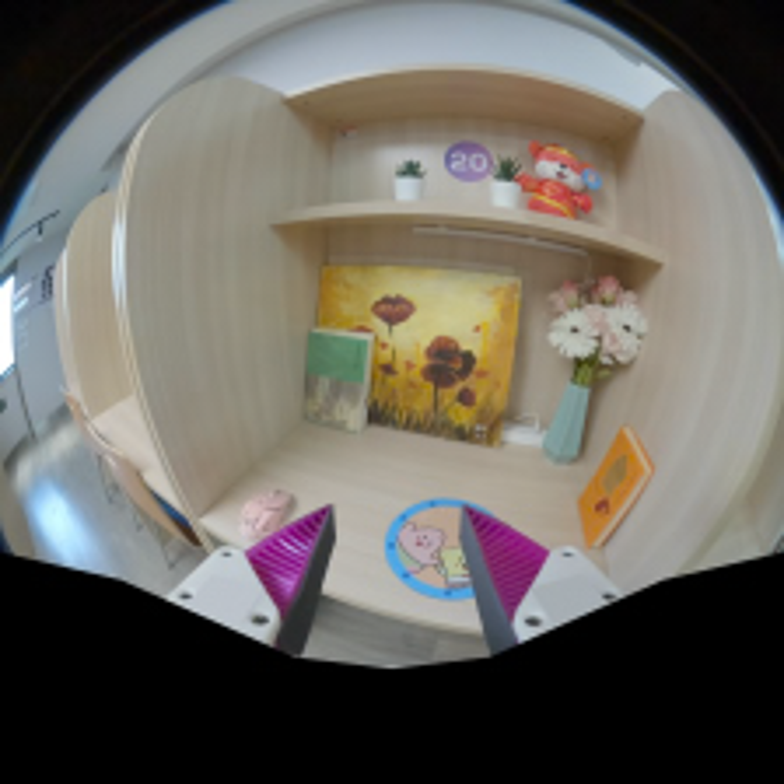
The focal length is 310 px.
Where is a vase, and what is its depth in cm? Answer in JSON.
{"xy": [565, 435], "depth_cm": 59.6}
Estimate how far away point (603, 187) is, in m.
0.46
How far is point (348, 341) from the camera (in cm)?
71.9
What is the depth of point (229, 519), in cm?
47.5
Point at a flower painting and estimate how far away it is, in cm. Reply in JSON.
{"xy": [446, 337], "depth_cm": 68.3}
